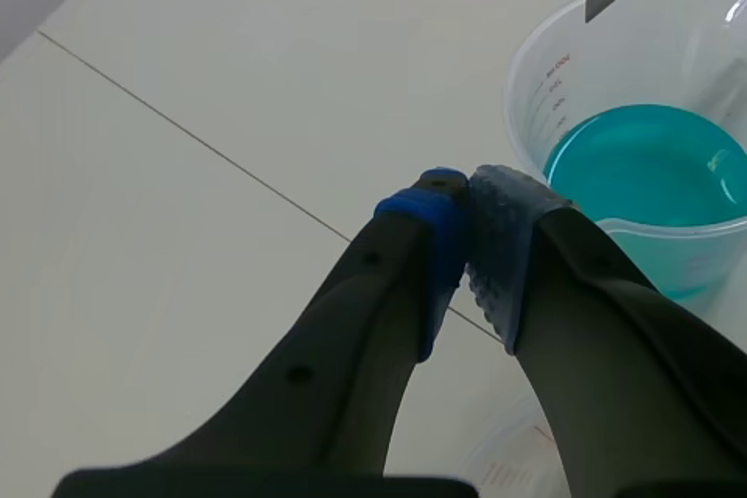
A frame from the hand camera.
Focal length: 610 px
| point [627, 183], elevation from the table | 0.02 metres |
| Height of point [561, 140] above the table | 0.03 metres |
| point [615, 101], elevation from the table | 0.03 metres |
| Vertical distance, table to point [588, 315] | 0.16 metres |
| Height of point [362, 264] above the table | 0.17 metres |
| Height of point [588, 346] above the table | 0.16 metres |
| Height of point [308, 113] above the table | 0.00 metres |
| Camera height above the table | 0.25 metres |
